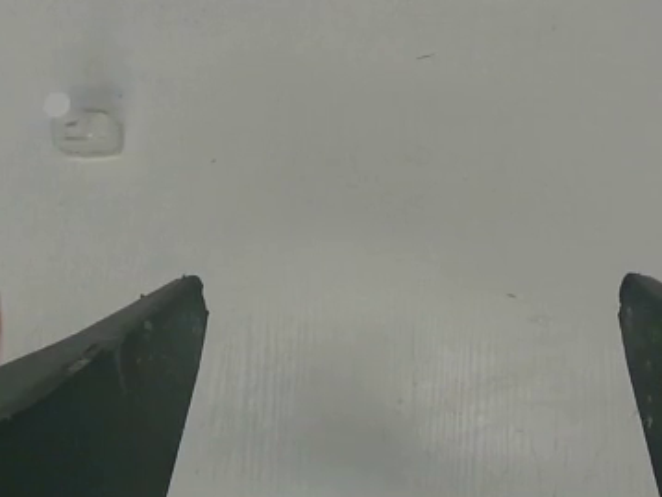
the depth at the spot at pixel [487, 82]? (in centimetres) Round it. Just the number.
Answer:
49
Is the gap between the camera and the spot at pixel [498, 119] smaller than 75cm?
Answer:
yes
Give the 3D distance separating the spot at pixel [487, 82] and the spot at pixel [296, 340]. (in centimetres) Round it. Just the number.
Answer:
22
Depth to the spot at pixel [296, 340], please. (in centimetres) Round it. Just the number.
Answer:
46
